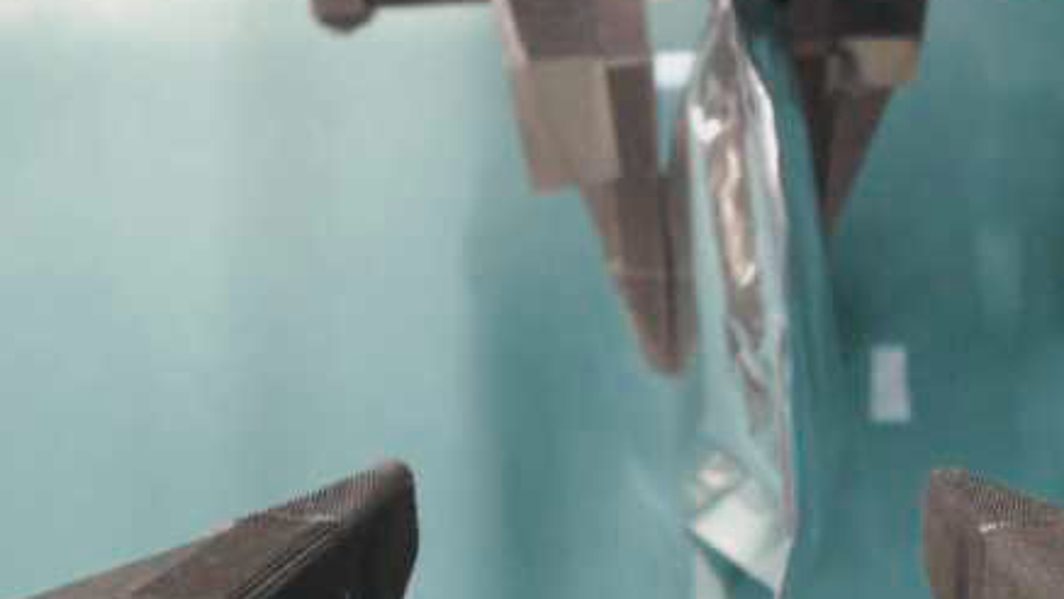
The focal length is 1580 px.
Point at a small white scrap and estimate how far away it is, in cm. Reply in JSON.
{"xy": [887, 359], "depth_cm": 39.2}
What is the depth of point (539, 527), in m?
0.380
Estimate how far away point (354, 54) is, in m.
0.395
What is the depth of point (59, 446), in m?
0.375
